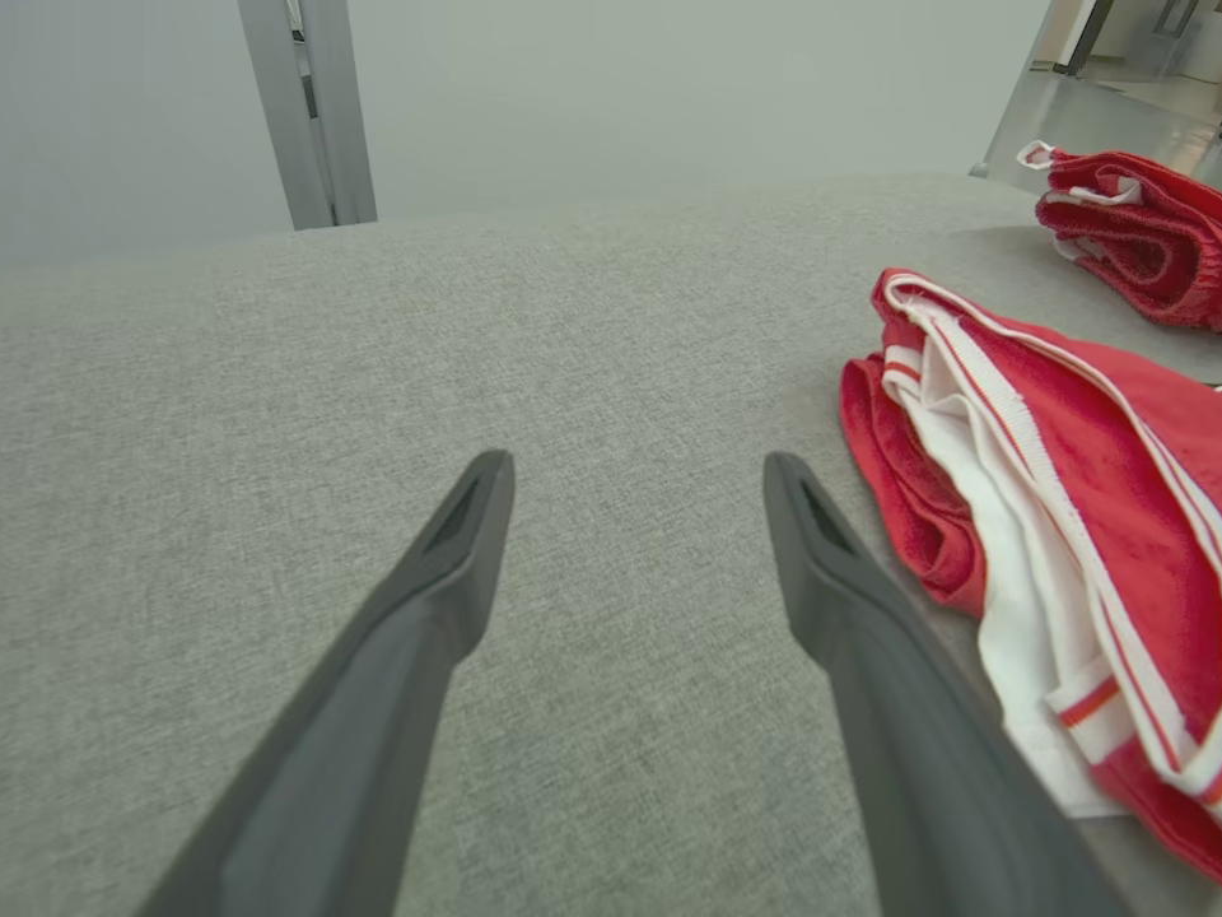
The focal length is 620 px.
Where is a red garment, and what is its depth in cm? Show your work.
Position in the image: (1216, 263)
Edge pixels: (1161, 323), (1209, 187)
Apparent size = √((1209 − 1161)² + (323 − 187)²) = 144 px
Real size ≈ 6.4 cm
Distance = focal length × real size / apparent size = 620 × 6.4 / 144 = 27.6 cm
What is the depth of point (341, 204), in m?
0.574
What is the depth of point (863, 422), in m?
0.206
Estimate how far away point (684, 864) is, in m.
0.116
